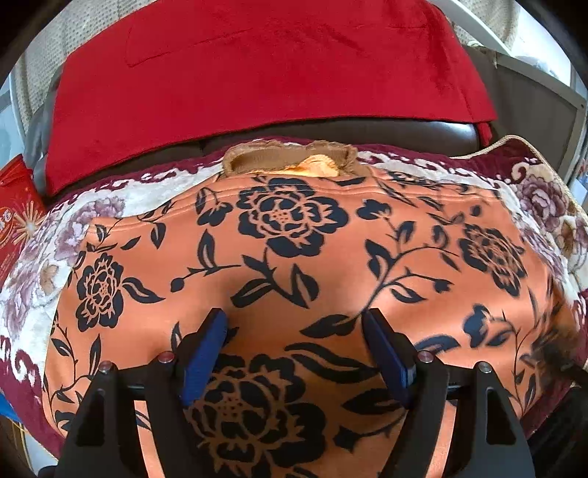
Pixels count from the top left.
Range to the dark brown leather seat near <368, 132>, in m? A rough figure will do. Roughly 0.37 metres from the viewpoint.
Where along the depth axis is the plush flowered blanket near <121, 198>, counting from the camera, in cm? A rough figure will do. That's 28 centimetres.
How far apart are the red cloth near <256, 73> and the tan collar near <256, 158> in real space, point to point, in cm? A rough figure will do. About 28 centimetres apart.
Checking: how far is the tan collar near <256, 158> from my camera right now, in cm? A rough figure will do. 22 centimetres or so.
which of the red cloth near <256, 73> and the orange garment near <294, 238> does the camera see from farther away The red cloth.
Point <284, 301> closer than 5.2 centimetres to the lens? no
